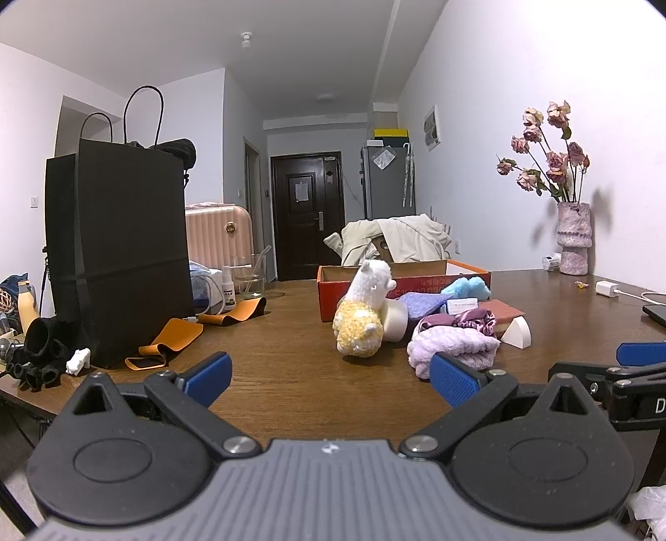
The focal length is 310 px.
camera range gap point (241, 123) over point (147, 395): 331.9cm
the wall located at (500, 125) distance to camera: 132.0cm
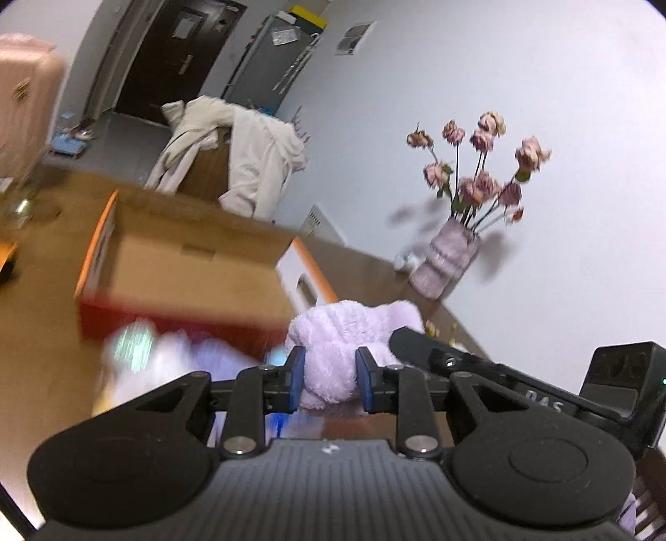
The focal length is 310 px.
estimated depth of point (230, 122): 102.2cm
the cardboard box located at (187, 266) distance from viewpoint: 44.4cm
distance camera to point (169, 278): 40.2cm
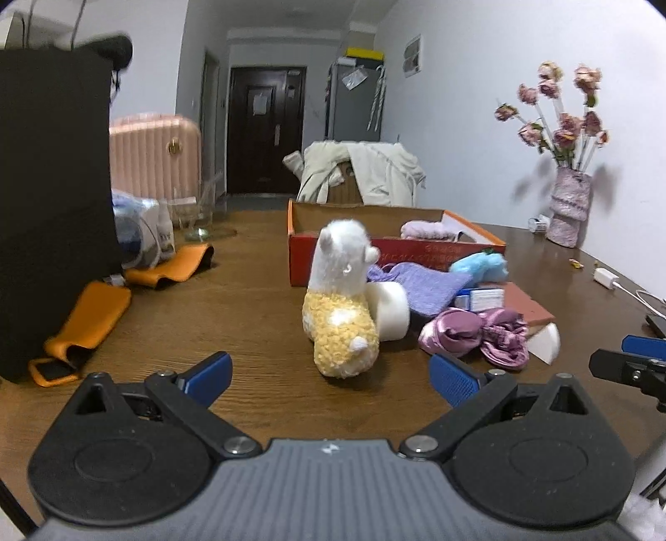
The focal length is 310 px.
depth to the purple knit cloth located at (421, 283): 32.9cm
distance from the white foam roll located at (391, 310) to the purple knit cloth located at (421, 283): 6.5cm
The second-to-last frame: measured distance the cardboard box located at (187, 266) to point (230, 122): 82.6cm
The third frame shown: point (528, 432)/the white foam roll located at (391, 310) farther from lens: the white foam roll located at (391, 310)
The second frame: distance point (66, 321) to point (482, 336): 95.3cm
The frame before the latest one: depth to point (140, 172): 222.9cm
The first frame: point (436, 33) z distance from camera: 184.0cm
